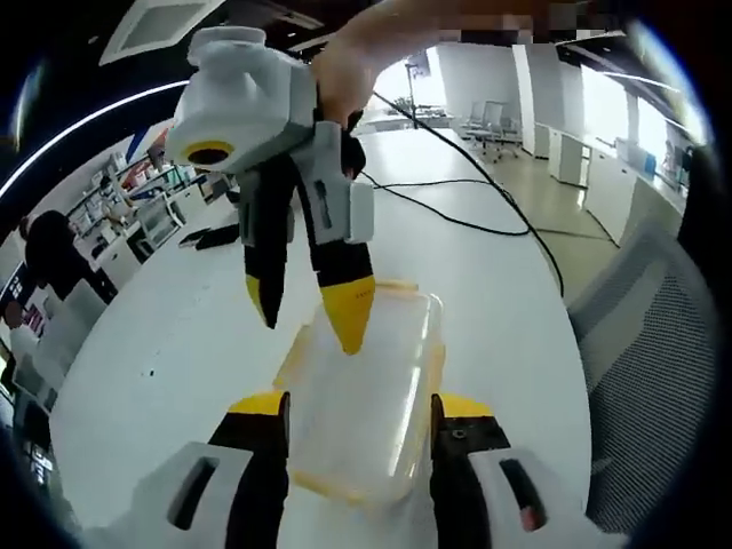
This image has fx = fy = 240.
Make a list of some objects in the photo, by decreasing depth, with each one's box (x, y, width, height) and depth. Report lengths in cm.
1. white office chair: [501, 113, 21, 35], 359.5 cm
2. white office chair: [460, 102, 25, 27], 351.0 cm
3. white cabinet: [530, 122, 20, 37], 279.8 cm
4. white cabinet: [169, 185, 37, 38], 236.1 cm
5. black smartphone: [178, 228, 32, 20], 63.8 cm
6. black smartphone: [196, 223, 44, 27], 56.1 cm

